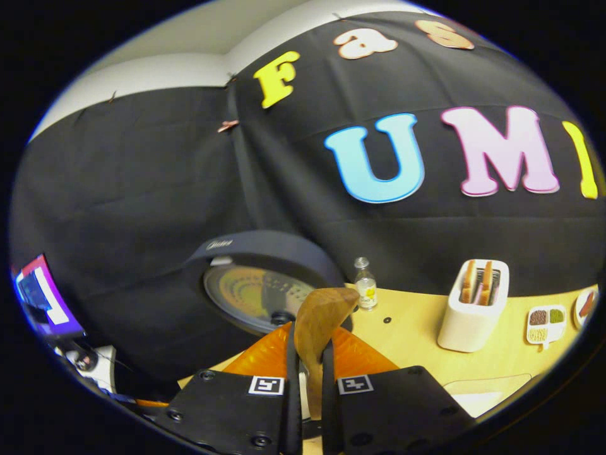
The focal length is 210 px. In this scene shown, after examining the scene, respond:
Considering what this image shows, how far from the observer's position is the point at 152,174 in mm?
778

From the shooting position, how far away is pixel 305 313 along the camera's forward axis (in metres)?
0.094

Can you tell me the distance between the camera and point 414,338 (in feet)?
1.279

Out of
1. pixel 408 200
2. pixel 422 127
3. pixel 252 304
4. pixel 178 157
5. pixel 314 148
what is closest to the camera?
pixel 252 304

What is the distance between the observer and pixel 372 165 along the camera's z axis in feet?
2.007

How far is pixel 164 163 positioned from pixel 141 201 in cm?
25.0

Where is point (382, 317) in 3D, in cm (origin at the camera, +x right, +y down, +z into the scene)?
(23.9, 31.0, 52.5)

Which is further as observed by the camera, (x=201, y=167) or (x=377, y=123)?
(x=201, y=167)

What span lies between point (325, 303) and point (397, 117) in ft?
2.104

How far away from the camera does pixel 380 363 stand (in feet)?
0.237

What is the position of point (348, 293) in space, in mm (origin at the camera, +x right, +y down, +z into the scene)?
(24, 39, 99)

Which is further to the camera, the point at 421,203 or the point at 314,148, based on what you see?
the point at 314,148

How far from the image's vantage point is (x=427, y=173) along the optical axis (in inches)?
19.43

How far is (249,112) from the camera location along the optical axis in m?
0.801

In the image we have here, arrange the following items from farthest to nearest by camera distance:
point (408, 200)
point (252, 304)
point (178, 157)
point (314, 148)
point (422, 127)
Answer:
1. point (178, 157)
2. point (314, 148)
3. point (408, 200)
4. point (422, 127)
5. point (252, 304)

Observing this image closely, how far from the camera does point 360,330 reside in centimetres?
50.0

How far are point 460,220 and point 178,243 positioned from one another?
1.259m

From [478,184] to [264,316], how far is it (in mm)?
655

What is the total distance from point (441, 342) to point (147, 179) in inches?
52.05

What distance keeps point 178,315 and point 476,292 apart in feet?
4.097

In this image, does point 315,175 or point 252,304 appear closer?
point 252,304

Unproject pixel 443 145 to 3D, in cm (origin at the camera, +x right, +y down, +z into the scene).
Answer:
(39.5, -27.0, 42.7)

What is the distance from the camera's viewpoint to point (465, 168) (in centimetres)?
41.4
